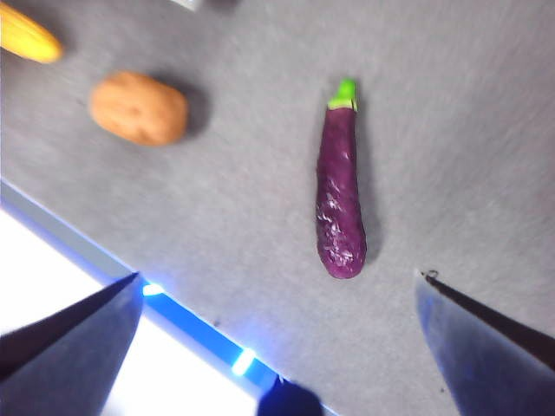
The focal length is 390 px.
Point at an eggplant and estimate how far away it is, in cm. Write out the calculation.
Location: (340, 229)
Edge pixels: (334, 96), (343, 278)
Size in the image = √((343 - 334)² + (278 - 96)²) = 182 px
Real size ≈ 15.5 cm
Depth = focal length · real size / size in the image = 390 · 15.5 / 182 = 33.2 cm
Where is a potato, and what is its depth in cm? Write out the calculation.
Location: (145, 112)
Edge pixels: (94, 88), (185, 129)
Size in the image = √((185 - 94)² + (129 - 88)²) = 100 px
Real size ≈ 8.5 cm
Depth = focal length · real size / size in the image = 390 · 8.5 / 100 = 33.1 cm
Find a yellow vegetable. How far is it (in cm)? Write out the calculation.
Location: (26, 38)
Edge pixels: (16, 53), (35, 21)
Size in the image = √((35 - 16)² + (53 - 21)²) = 37 px
Real size ≈ 3.8 cm
Depth = focal length · real size / size in the image = 390 · 3.8 / 37 = 40.1 cm
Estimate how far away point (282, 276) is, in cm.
36.4
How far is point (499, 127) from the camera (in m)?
0.33
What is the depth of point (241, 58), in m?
0.37
